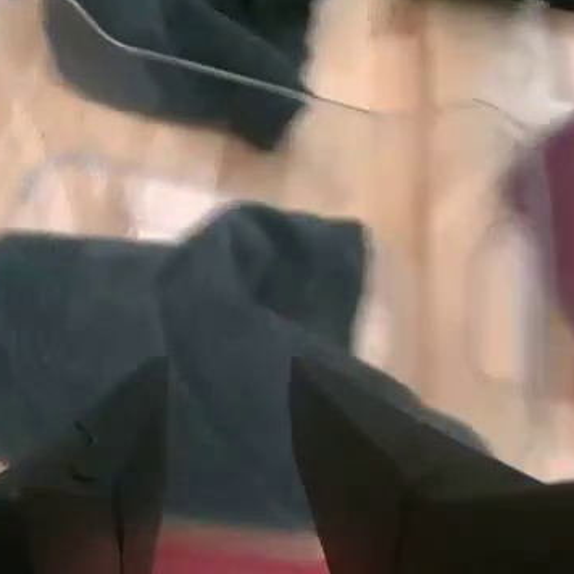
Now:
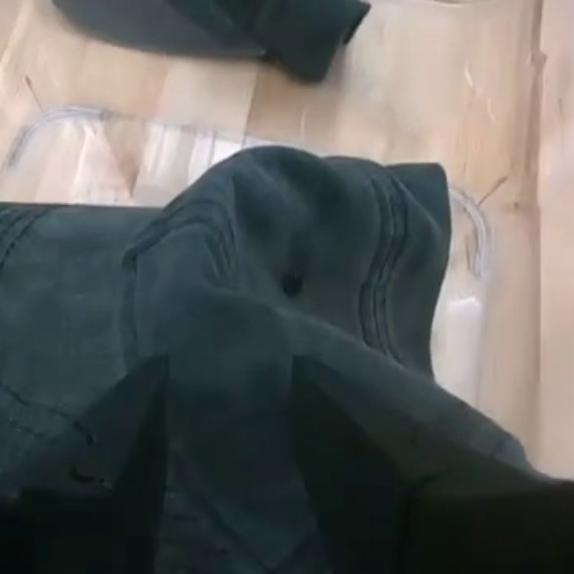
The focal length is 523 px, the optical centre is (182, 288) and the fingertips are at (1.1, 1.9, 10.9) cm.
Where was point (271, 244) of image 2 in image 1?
[249, 272]
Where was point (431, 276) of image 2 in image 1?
[354, 295]
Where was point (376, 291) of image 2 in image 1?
[320, 305]
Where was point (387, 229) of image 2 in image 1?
[327, 265]
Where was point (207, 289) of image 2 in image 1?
[225, 301]
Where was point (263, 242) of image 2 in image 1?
[244, 270]
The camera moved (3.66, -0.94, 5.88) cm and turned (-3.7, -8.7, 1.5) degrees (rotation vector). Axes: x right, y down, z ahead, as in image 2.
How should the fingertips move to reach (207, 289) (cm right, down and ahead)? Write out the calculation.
Same point in image 1: (225, 301)
Lens distortion: small
With the camera's turn undone = (225, 301) rotated by (3.7, 8.7, -1.5) degrees = (307, 265)
Parallax in x = 307 - 207 = 100 px
Pixels from centre = 307 - 182 = 125 px
Depth = (focal length * move right - pixels from centre * move ahead) / parallax = (523 * 3.66 - 125 * 5.88) / 100 = (1914.18 - 735) / 100 = 1179.18 / 100 = 11.8 cm
Right of the camera = (x - centre x) * depth / focal length = (207 - 182) * 11.8 / 523 = 0.6 cm
Down from the camera = (y - centre y) * depth / focal length = (289 - 288) * 11.8 / 523 = 0.0 cm
Offset = (right, down, depth) - fingertips = (0.6, 0.0, 11.8) - (1.1, 1.9, 10.9) = (-0.5, -1.9, 0.9) cm
If I closed now, would that point be between the fingertips? maybe
